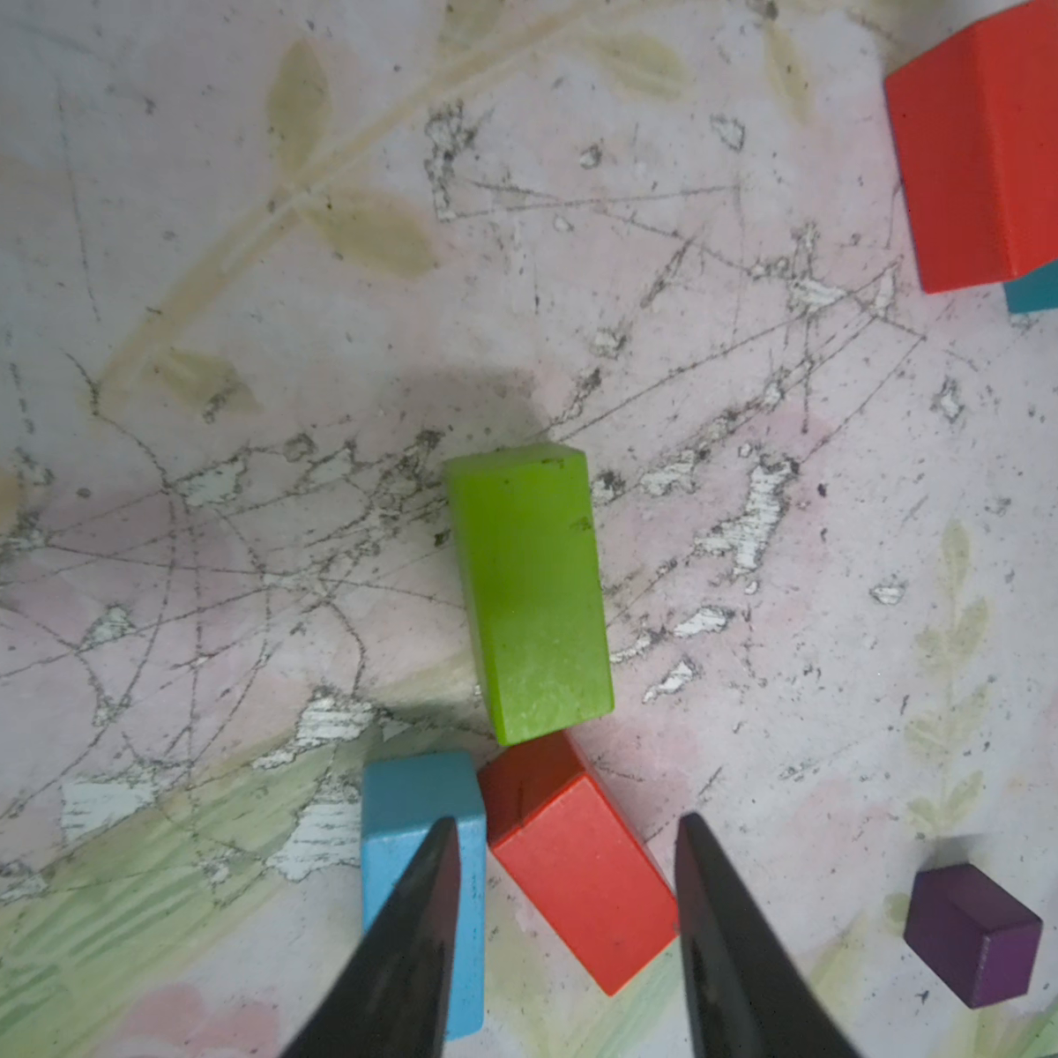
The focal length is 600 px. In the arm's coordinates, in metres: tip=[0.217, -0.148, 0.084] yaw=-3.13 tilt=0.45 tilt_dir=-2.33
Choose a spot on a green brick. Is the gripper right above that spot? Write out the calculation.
Green brick: pixel (532, 596)
Where the gripper would land: (508, 722)
Gap right in the image ≈ 0.005 m
Gap up in the image ≈ 0.027 m
Image right, in the arm's axes = (cos(yaw), sin(yaw)) = (cos(-3.13), sin(-3.13)) = (-1.000, -0.012)
Image up, in the arm's axes = (-sin(yaw), cos(yaw)) = (0.012, -1.000)
Move = gap right × image right + gap up × image up = 0.005 × (-1.000, -0.012) + 0.027 × (0.012, -1.000) = (-0.005, -0.027) m
New position = tip + move = (0.217, -0.148) + (-0.005, -0.027) = (0.212, -0.175) m
Distance to move = √((-0.005)² + (-0.027)²) = 0.027 m
Lined up (within 0.02 m)? 0.027 ≥ 0.02, so no
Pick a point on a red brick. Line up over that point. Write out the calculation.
Red brick: pixel (583, 877)
Where the gripper would land: (508, 722)
Gap right in the image ≈ 0.019 m
Gap up in the image ≈ -0.043 m
Image right, in the arm's axes = (cos(yaw), sin(yaw)) = (cos(-3.13), sin(-3.13)) = (-1.000, -0.012)
Image up, in the arm's axes = (-sin(yaw), cos(yaw)) = (0.012, -1.000)
Move = gap right × image right + gap up × image up = 0.019 × (-1.000, -0.012) + (-0.043) × (0.012, -1.000) = (-0.020, 0.043) m
New position = tip + move = (0.217, -0.148) + (-0.020, 0.043) = (0.197, -0.105) m
Distance to move = √((-0.020)² + 0.043²) = 0.047 m
Lined up before moving (within 0.02 m)? 0.047 ≥ 0.02, so no
